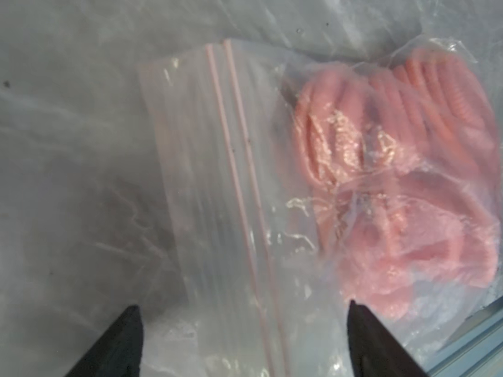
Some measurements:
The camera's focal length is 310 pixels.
For alignment with the ziploc bag at 332,169, the direction of travel is right.
As shown by the wrist cam, the gripper reaches the ziploc bag at 332,169 in aim by moving up.
